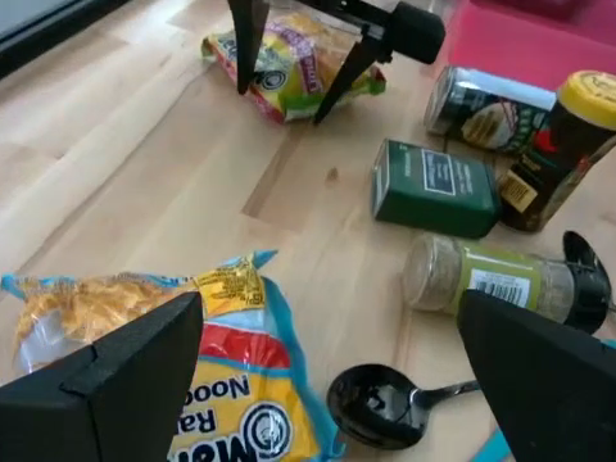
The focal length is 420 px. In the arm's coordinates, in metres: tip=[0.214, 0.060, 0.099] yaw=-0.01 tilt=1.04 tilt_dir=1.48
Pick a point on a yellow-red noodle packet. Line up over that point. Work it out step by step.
Yellow-red noodle packet: pixel (241, 375)
Going straight down, the gripper lands at: (290, 407)
Gap right in the picture ≈ -0.021 m
Gap up in the picture ≈ 0.010 m
Picture right, in the arm's axes = (cos(yaw), sin(yaw)) = (cos(-0.01), sin(-0.01)) = (1.000, -0.010)
Picture up, in the arm's axes = (-sin(yaw), cos(yaw)) = (0.010, 1.000)
Move = gap right · picture right + gap up · picture up = -0.021 · (1.000, -0.010) + 0.010 · (0.010, 1.000) = (-0.021, 0.010) m
Goal = tip + move = (0.214, 0.060) + (-0.021, 0.010) = (0.193, 0.070) m
Distance to move = √((-0.021)² + 0.010²) = 0.023 m
Lined up already (within 0.02 m)? 0.023 ≥ 0.02, so no
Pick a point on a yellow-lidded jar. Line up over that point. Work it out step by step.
Yellow-lidded jar: pixel (574, 141)
Going straight down, the gripper lands at: (290, 407)
Gap right in the picture ≈ 0.168 m
Gap up in the picture ≈ 0.148 m
Picture right, in the arm's axes = (cos(yaw), sin(yaw)) = (cos(-0.01), sin(-0.01)) = (1.000, -0.010)
Picture up, in the arm's axes = (-sin(yaw), cos(yaw)) = (0.010, 1.000)
Move = gap right · picture right + gap up · picture up = 0.168 · (1.000, -0.010) + 0.148 · (0.010, 1.000) = (0.169, 0.146) m
Goal = tip + move = (0.214, 0.060) + (0.169, 0.146) = (0.383, 0.206) m
Distance to move = √(0.169² + 0.146²) = 0.223 m
Lined up already (within 0.02 m)? 0.223 ≥ 0.02, so no
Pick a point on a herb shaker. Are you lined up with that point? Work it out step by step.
Herb shaker: pixel (496, 282)
Going straight down, the gripper lands at: (290, 407)
Gap right in the picture ≈ 0.111 m
Gap up in the picture ≈ 0.067 m
Picture right, in the arm's axes = (cos(yaw), sin(yaw)) = (cos(-0.01), sin(-0.01)) = (1.000, -0.010)
Picture up, in the arm's axes = (-sin(yaw), cos(yaw)) = (0.010, 1.000)
Move = gap right · picture right + gap up · picture up = 0.111 · (1.000, -0.010) + 0.067 · (0.010, 1.000) = (0.112, 0.066) m
Goal = tip + move = (0.214, 0.060) + (0.112, 0.066) = (0.326, 0.126) m
Distance to move = √(0.112² + 0.066²) = 0.130 m
Lined up (within 0.02 m)? 0.130 ≥ 0.02, so no
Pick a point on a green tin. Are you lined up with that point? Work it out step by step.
Green tin: pixel (433, 190)
Going straight down, the gripper lands at: (290, 407)
Gap right in the picture ≈ 0.096 m
Gap up in the picture ≈ 0.144 m
Picture right, in the arm's axes = (cos(yaw), sin(yaw)) = (cos(-0.01), sin(-0.01)) = (1.000, -0.010)
Picture up, in the arm's axes = (-sin(yaw), cos(yaw)) = (0.010, 1.000)
Move = gap right · picture right + gap up · picture up = 0.096 · (1.000, -0.010) + 0.144 · (0.010, 1.000) = (0.097, 0.143) m
Goal = tip + move = (0.214, 0.060) + (0.097, 0.143) = (0.311, 0.203) m
Distance to move = √(0.097² + 0.143²) = 0.173 m
Lined up (within 0.02 m)? 0.173 ≥ 0.02, so no
